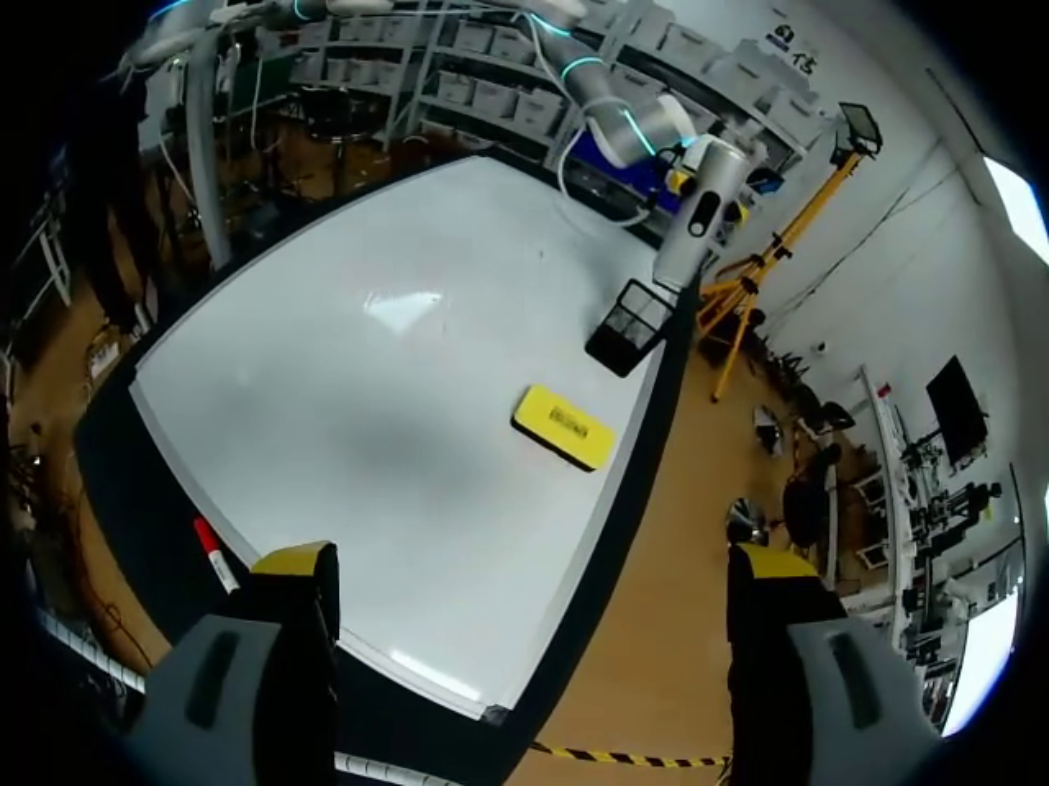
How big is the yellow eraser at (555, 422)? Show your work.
Real span ≈ 11.0 cm
Endpoints: (522, 402), (608, 455)
Apparent span = √((608 - 522)² + (455 - 402)²) = 101 px
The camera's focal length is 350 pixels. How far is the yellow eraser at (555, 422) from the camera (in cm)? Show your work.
Distance = focal length × real span / apparent span = 350 × 11.0 / 101 = 38.1 cm
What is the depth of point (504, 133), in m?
1.76
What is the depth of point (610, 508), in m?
0.36
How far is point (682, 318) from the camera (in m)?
0.62
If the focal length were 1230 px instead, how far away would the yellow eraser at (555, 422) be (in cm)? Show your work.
Distance = focal length × real span / apparent span = 1230 × 11.0 / 101 = 134.0 cm
